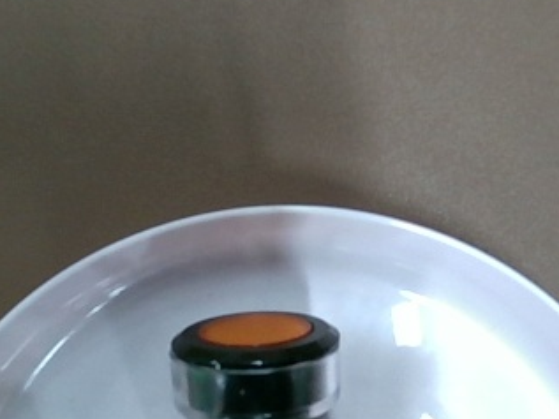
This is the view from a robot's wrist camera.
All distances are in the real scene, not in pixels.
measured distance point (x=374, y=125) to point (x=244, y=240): 4cm
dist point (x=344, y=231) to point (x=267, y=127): 3cm
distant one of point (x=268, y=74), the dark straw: not in view
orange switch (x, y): (x=256, y=379)
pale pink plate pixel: (x=519, y=412)
